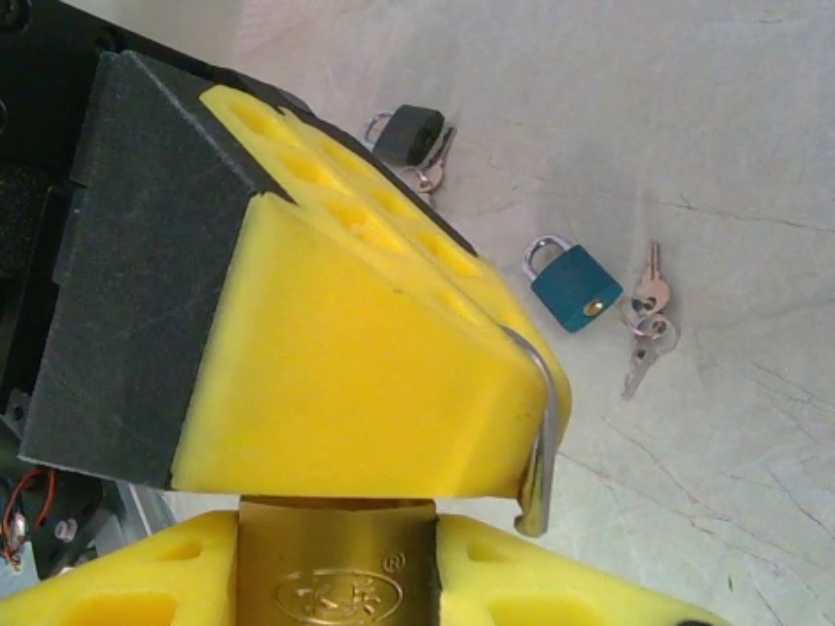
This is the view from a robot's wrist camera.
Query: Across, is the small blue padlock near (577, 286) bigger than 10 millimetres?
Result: yep
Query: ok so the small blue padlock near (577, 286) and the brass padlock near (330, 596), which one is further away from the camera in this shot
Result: the small blue padlock
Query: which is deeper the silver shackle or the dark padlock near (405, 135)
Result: the dark padlock
